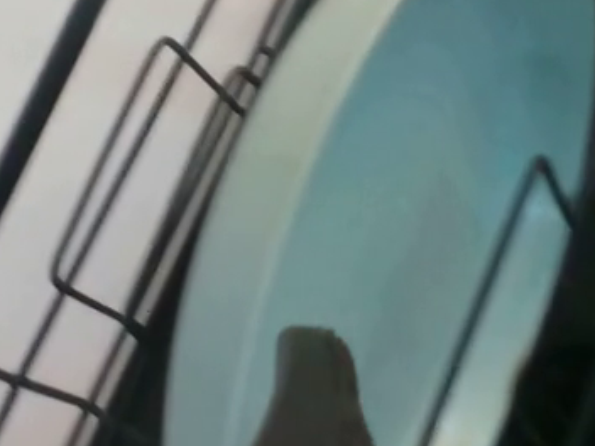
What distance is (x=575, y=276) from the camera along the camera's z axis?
353 millimetres

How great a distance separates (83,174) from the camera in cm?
44.1

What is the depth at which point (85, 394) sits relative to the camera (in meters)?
0.40

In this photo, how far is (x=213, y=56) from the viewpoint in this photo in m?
0.44

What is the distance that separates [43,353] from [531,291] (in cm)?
19.5

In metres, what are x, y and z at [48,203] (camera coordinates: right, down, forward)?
(-0.109, -0.008, 0.440)

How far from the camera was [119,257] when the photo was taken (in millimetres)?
420

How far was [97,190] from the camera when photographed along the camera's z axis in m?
0.44

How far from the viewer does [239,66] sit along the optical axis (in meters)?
0.43

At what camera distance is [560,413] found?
0.34m

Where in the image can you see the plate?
(421, 146)

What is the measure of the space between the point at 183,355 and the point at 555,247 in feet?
0.59

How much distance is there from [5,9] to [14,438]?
207 millimetres

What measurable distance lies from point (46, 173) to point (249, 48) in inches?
4.19

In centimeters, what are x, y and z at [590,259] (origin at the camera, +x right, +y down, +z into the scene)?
(9.6, 1.2, 35.3)
